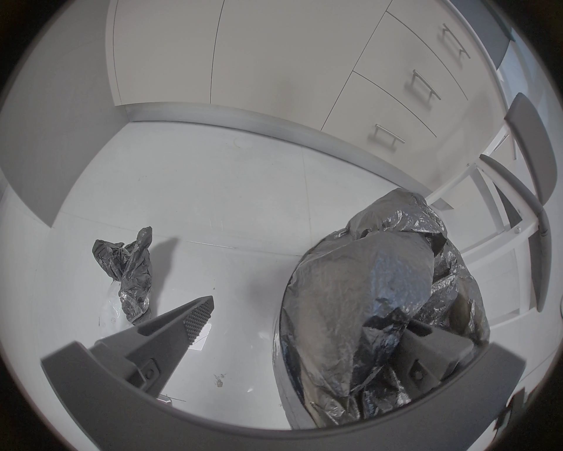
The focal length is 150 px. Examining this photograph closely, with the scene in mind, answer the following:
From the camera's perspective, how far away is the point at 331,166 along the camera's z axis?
0.57m

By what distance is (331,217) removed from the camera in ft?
1.43

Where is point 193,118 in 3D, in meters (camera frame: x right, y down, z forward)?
(-0.342, -0.417, 0.458)

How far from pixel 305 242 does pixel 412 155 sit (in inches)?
24.56

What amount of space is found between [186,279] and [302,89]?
0.57 meters

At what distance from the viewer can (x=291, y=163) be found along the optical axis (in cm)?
50.3

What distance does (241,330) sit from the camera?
0.779 ft

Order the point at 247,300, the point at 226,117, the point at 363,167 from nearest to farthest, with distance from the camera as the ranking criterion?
the point at 247,300 → the point at 226,117 → the point at 363,167

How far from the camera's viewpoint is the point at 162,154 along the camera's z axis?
367 millimetres

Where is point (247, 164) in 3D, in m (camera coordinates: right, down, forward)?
(-0.105, -0.187, 0.440)

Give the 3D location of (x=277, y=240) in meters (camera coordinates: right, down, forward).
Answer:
(-0.011, 0.033, 0.350)

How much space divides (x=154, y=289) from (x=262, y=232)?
0.844ft

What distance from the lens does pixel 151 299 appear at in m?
0.21

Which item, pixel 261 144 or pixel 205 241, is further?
pixel 261 144

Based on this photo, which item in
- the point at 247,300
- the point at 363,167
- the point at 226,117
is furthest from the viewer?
the point at 363,167

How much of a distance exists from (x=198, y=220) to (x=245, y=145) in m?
0.32

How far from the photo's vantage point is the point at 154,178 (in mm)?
324

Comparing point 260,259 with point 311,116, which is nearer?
point 260,259

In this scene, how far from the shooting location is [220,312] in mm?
242

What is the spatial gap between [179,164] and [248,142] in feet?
0.82

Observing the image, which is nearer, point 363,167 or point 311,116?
point 311,116

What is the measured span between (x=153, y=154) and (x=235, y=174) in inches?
11.15

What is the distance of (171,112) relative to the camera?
1.365 ft
